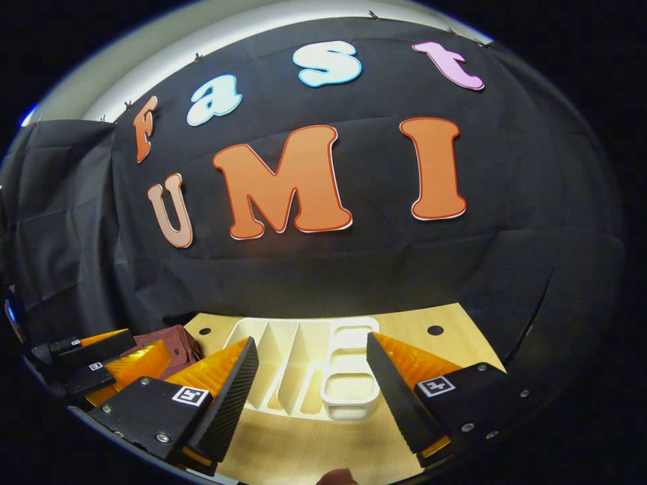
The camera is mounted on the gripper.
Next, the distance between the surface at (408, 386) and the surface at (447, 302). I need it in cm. 69.7 cm.
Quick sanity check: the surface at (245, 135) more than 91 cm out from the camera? No.
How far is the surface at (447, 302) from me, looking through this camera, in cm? 63.0 cm.
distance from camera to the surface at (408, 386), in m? 0.071 m.
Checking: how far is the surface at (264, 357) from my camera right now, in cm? 50.5 cm.
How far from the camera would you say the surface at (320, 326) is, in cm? 47.2 cm.
